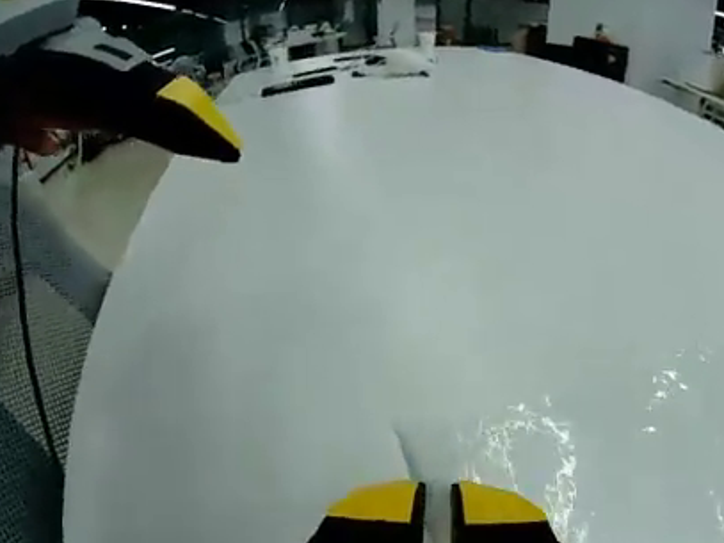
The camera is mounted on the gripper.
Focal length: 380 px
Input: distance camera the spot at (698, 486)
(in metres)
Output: around 0.09 metres
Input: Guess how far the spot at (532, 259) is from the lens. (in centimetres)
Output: around 22 centimetres
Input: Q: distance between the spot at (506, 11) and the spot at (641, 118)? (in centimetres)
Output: around 527 centimetres
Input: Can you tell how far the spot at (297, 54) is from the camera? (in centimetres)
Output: around 422 centimetres
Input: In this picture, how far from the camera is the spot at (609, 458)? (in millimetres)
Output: around 116 millimetres
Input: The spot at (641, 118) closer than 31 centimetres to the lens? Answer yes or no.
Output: no
